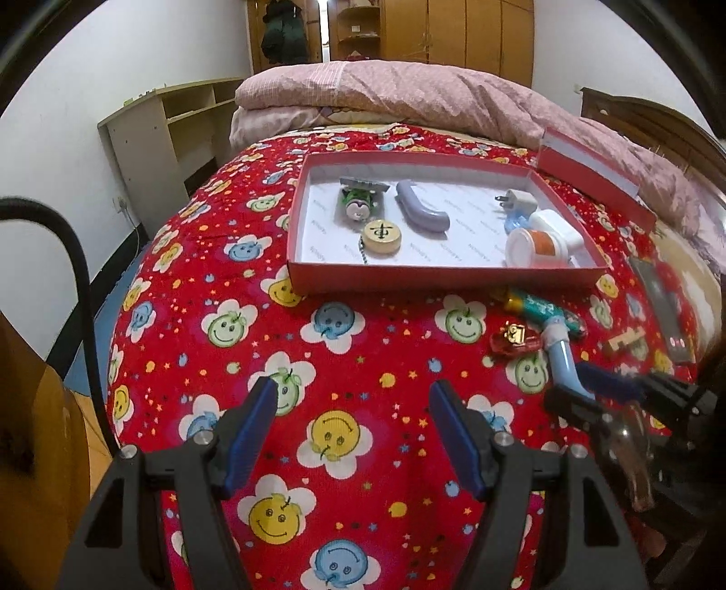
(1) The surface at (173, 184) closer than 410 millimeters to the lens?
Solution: No.
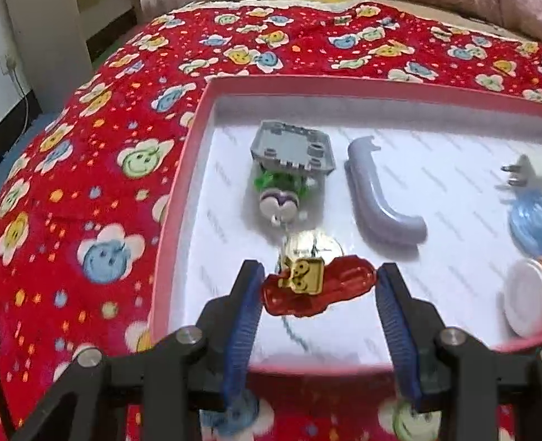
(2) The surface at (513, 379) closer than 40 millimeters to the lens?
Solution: No.
